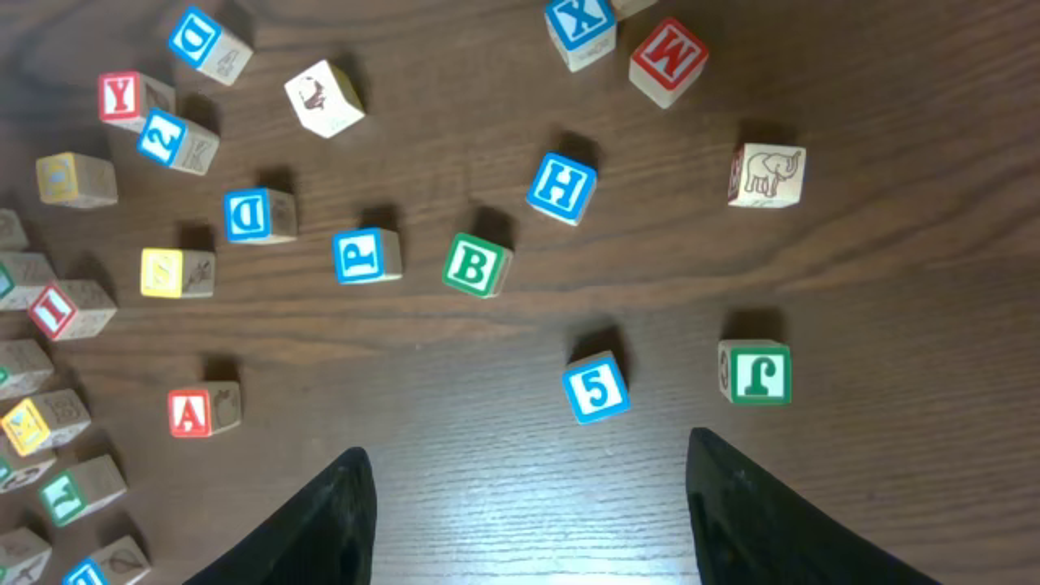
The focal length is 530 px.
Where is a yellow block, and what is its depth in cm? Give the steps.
Location: (160, 260)
Opposite edges: (162, 249), (162, 296)
Size in pixels = 296 − 249 = 47 px
Physical size ≈ 3.0 cm
Distance from the camera = focal length × physical size / size in pixels = 530 × 3.0 / 47 = 33.8 cm
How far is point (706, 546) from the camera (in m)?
0.087
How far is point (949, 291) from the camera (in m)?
0.286
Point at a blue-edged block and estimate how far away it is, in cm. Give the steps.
Location: (564, 179)
Opposite edges: (551, 215), (574, 161)
Size in pixels = √((574 − 551)² + (215 − 161)²) = 59 px
Physical size ≈ 3.2 cm
Distance from the camera = focal length × physical size / size in pixels = 530 × 3.2 / 59 = 28.7 cm
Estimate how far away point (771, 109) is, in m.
0.301
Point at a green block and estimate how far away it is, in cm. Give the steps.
Location: (478, 259)
Opposite edges: (447, 256), (504, 276)
Size in pixels = √((504 − 447)² + (276 − 256)²) = 60 px
Physical size ≈ 3.4 cm
Distance from the camera = focal length × physical size / size in pixels = 530 × 3.4 / 60 = 30.0 cm
